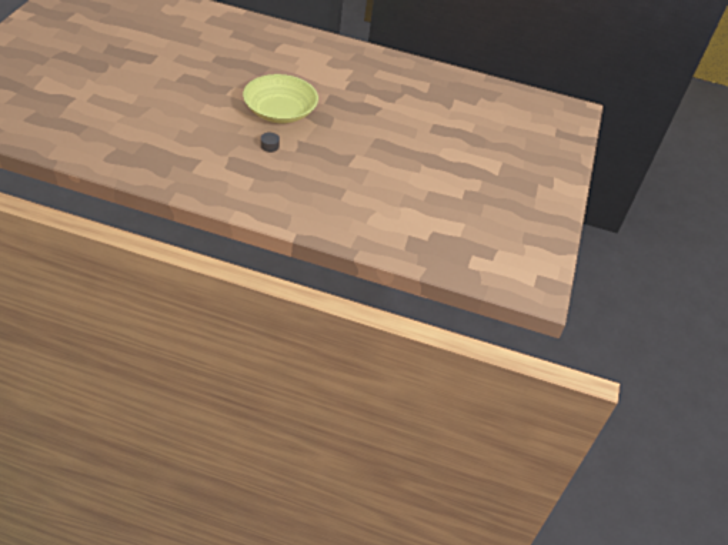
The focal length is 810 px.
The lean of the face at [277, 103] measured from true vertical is 88°.
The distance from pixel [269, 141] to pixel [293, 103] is 117 millimetres.
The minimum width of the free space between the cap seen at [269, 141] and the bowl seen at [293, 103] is 21 millimetres.
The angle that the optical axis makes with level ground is 47°.
